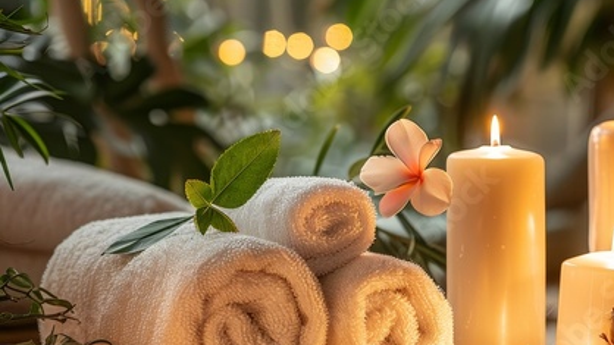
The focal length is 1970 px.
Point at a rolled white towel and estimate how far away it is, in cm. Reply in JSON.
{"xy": [194, 306], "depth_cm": 125.5}
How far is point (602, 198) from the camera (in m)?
1.444
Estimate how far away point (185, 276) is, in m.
1.257
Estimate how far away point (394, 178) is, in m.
1.312
